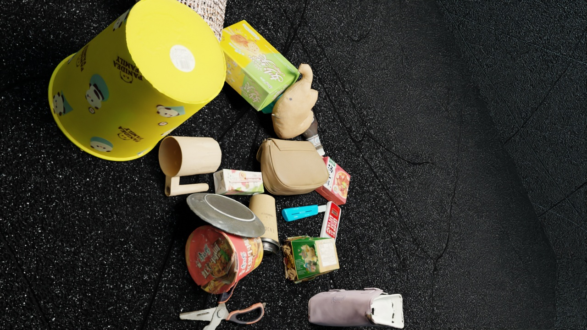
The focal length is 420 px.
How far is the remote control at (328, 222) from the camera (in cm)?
122.0
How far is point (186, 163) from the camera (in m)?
0.85
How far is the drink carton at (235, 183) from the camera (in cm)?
99.3
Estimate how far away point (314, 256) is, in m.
1.01
